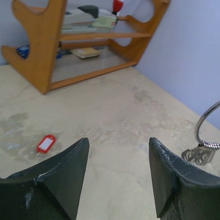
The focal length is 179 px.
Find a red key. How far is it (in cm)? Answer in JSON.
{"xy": [46, 143], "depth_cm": 35.8}
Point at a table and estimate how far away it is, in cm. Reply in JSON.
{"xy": [117, 106], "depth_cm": 54.5}
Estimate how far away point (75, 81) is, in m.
0.528
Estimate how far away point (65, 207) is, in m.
0.092
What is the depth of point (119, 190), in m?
0.352
